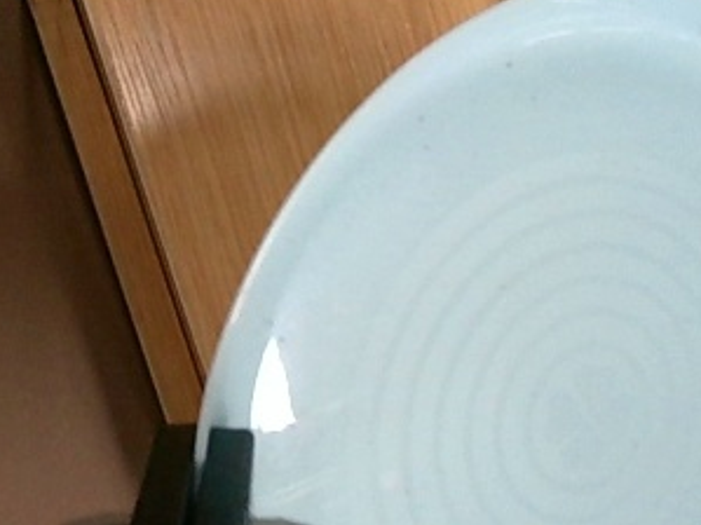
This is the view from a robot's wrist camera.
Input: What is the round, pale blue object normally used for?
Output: It is normally used for serving or holding food.
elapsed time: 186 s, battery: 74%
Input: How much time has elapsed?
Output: The elapsed time is 186 seconds.
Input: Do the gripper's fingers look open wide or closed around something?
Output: Closed on the rim
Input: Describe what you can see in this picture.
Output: A pale blue, glossy plate with circular ridges is held at its rim by a dark gripper, with a wooden surface behind it.
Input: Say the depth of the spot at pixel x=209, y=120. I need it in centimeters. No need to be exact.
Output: 29 centimetres
